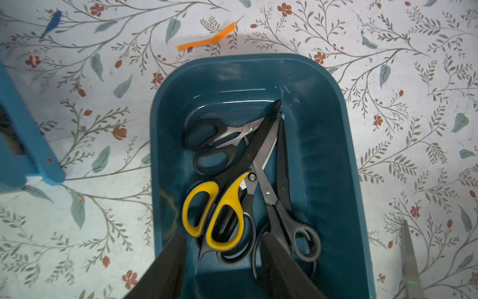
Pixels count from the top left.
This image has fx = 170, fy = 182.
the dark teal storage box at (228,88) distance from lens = 190 mm
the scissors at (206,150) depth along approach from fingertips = 113 mm
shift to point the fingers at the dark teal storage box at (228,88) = 1 mm left, 59 mm up
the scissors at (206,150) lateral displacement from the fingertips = 26 mm left
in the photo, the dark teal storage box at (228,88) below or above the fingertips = above
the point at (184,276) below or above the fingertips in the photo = below
